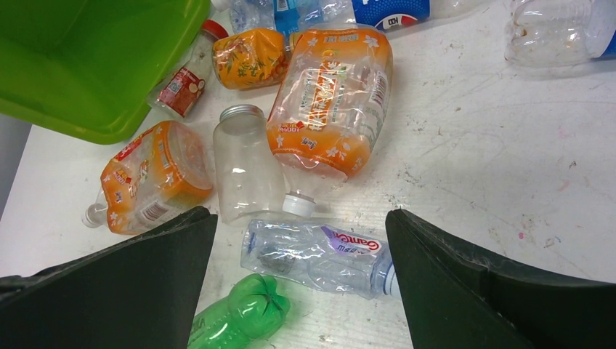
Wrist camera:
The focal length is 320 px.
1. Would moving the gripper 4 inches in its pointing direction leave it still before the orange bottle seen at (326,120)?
yes
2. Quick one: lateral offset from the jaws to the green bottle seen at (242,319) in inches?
2.2 inches left
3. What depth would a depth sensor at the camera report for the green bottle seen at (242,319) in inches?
11.6 inches
